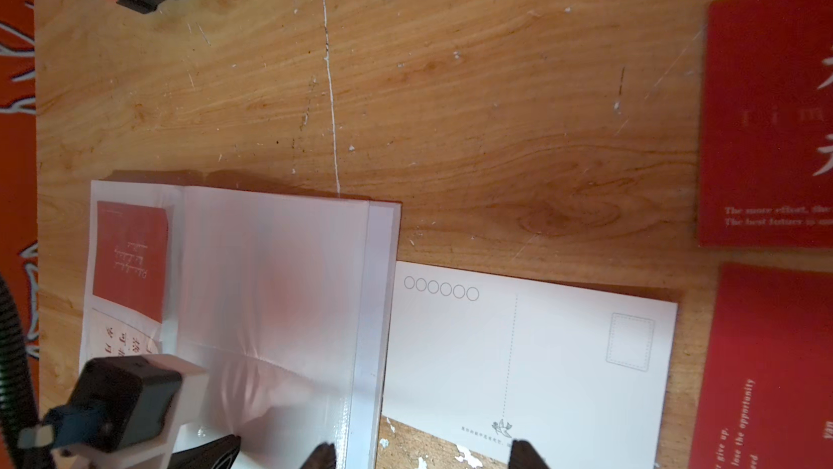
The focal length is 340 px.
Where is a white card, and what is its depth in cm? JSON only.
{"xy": [533, 361], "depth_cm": 17.3}
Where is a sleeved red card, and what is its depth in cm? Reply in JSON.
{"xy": [131, 227], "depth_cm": 32.4}
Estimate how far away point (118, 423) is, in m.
0.159
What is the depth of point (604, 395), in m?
0.158
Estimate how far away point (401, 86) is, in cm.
20.6
